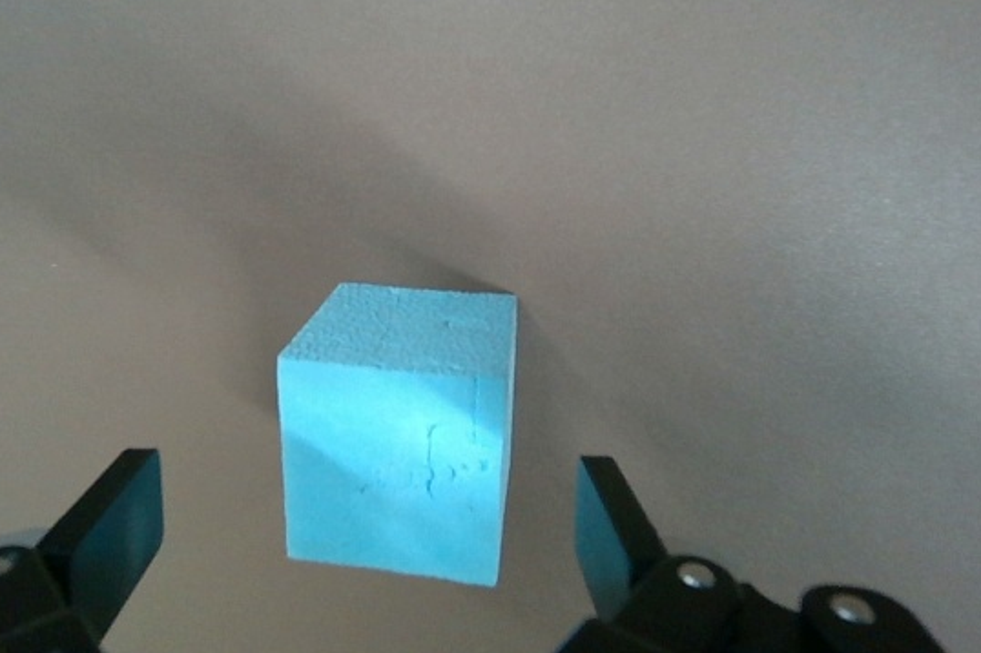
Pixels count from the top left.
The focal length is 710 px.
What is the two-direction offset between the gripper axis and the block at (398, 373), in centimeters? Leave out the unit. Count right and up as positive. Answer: 0.6, 2.4
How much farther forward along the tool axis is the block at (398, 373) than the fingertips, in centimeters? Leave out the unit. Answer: 1.4
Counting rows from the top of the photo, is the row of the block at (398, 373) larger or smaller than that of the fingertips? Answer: Smaller.
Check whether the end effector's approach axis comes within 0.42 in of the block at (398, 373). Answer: Nope.
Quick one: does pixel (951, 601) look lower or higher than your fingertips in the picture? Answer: Lower.
